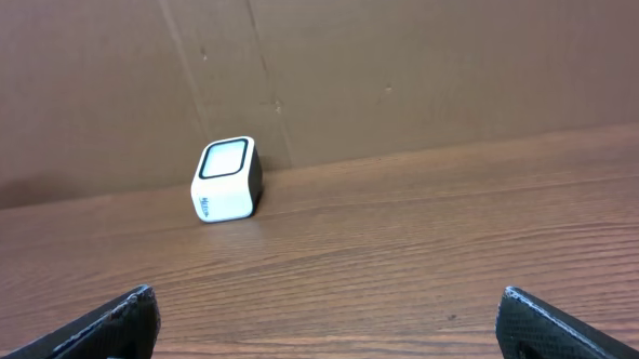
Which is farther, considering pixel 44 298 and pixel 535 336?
pixel 44 298

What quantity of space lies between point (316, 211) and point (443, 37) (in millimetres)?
328

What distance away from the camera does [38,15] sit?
60.0 cm

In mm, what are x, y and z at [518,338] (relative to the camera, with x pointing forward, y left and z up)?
(84, -48, -39)

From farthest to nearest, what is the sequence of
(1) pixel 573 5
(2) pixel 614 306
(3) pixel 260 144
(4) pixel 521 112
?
(3) pixel 260 144
(4) pixel 521 112
(1) pixel 573 5
(2) pixel 614 306

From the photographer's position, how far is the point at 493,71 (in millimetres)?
539

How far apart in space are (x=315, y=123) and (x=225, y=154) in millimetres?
164

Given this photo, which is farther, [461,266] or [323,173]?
[323,173]

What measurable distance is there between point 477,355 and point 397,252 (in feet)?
0.453

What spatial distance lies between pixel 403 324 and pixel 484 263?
0.356 ft

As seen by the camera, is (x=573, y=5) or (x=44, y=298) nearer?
(x=44, y=298)

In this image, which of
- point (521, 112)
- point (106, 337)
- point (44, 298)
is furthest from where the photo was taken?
point (521, 112)

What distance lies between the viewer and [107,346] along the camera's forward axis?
0.075m

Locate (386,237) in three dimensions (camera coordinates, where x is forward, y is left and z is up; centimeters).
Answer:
(41.4, -7.9, -6.8)

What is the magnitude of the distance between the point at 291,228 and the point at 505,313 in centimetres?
39.4

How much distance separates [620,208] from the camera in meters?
0.370

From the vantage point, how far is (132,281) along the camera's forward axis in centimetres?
44.3

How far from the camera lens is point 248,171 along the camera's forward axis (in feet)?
1.699

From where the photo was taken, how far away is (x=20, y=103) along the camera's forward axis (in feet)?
2.244

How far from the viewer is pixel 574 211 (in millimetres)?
382

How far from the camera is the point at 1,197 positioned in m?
0.800

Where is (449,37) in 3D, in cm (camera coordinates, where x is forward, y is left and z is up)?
(52.7, -19.8, 21.7)

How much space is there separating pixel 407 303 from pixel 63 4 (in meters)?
0.702
